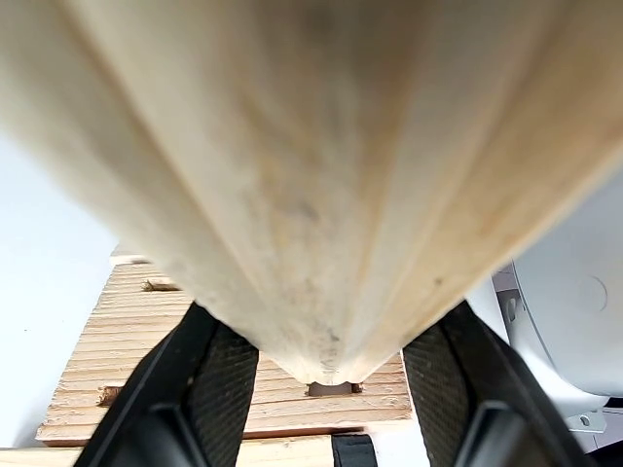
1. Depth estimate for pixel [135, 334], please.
about 9.0 in
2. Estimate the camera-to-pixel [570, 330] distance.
about 7.8 in
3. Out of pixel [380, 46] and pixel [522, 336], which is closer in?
pixel [380, 46]
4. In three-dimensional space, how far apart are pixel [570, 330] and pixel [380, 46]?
about 9.6 in
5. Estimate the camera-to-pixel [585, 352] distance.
about 7.4 in
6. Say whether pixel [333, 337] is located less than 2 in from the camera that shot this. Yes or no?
no
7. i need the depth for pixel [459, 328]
about 2.5 in
